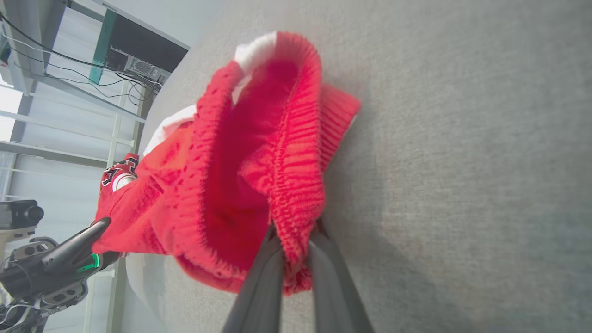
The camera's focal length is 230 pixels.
[INFO] closer one (the point at 264,292, the point at 64,214): the point at 264,292
[INFO] closer one (the point at 396,261, the point at 128,302): the point at 396,261
[INFO] the point at 217,115 depth value: 9.4 centimeters
[INFO] camera depth of the point at 385,201: 9.9 centimeters
